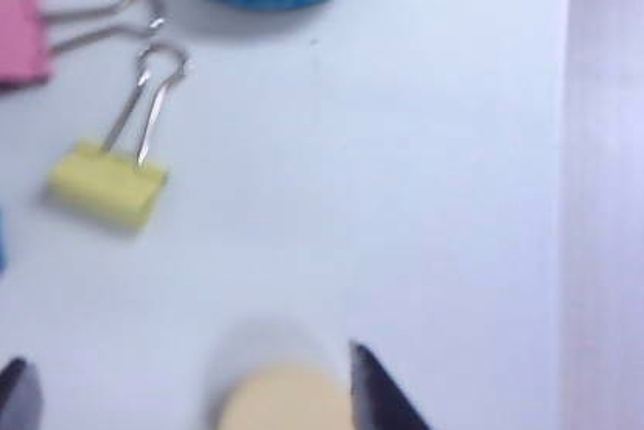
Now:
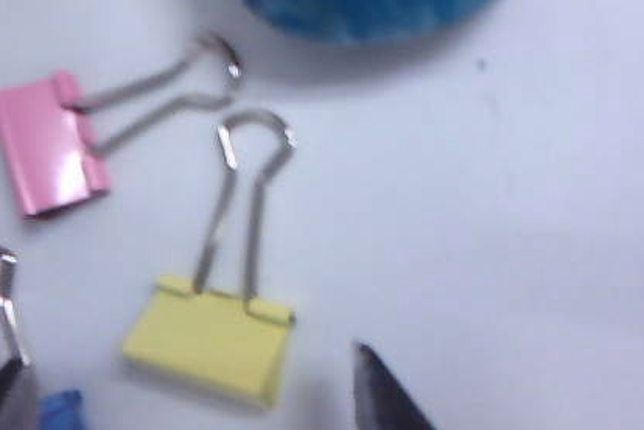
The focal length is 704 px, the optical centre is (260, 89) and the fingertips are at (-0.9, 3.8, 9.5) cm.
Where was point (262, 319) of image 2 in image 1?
[144, 177]
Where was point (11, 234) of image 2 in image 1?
out of view
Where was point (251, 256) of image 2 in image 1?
[145, 136]
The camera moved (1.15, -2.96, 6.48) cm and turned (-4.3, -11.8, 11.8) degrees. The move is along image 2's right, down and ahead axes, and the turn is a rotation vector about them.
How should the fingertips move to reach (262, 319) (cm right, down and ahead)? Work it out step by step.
In image 1: (144, 177)
Lens distortion: small
Corrected for the turn = (144, 177) rotated by (4.3, 11.8, -11.8) degrees = (304, 130)
Shift in y = 130 - 319 = -189 px
Pixels from centre = 130 - 89 = 41 px
Depth = (focal length * move down - pixels from centre * move ahead) / shift = (704 * (-2.96) - 41 * 6.48) / (-189) = (-2083.84 - 265.68) / (-189) = -2349.52 / (-189) = 12.4 cm
Right of the camera = (x - centre x) * depth / focal length = (262 - 260) * 12.4 / 704 = 0.0 cm
Down from the camera = (y - centre y) * depth / focal length = (319 - 89) * 12.4 / 704 = 4.1 cm
From the fingertips = (right, down, depth) - fingertips = (0.0, 4.1, 12.4) - (-0.9, 3.8, 9.5) = (0.9, 0.3, 2.9) cm
Would the fingertips close on that exact spot? no
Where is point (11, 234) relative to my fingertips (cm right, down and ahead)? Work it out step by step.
In image 1: out of view, so can't triangulate
Estimated depth ~ 14.3 cm
Right of the camera = (x - centre x) * depth / focal length = (11 - 260) * 14.3 / 704 = -5.1 cm
Down from the camera = (y - centre y) * depth / focal length = (234 - 89) * 14.3 / 704 = 2.9 cm
From the fingertips = (right, down, depth) - fingertips = (-5.1, 2.9, 14.3) - (-0.9, 3.8, 9.5) = (-4.2, -0.9, 4.8) cm
Would the fingertips close on that exact spot? no
